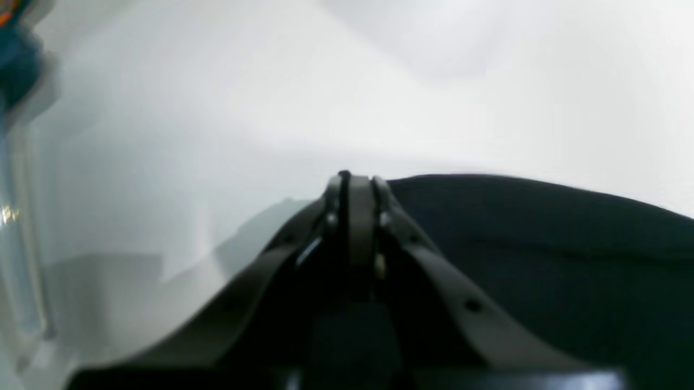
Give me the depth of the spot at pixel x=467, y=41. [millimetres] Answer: 190 mm.
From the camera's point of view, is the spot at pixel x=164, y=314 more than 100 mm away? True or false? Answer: True.
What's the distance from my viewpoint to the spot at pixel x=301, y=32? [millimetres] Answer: 172 mm.
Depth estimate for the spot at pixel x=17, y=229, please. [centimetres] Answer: 13.4 cm.
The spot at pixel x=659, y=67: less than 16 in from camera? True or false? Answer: True.
